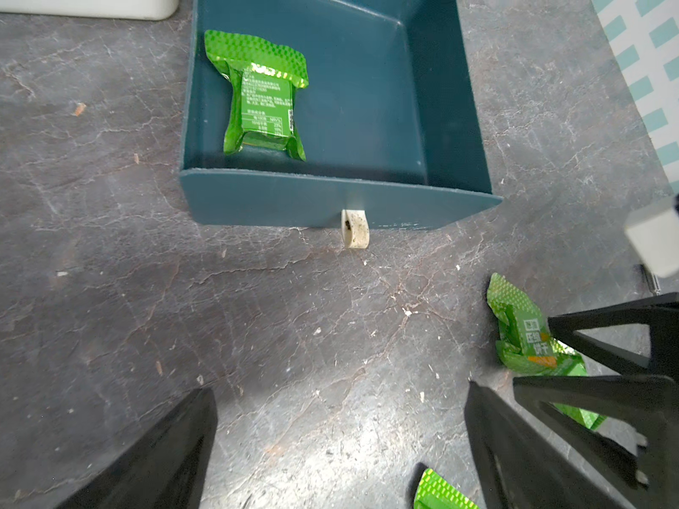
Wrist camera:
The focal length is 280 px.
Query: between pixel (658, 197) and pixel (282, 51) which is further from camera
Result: pixel (658, 197)
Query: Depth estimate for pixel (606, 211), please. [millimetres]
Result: 357
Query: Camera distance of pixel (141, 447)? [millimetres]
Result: 69
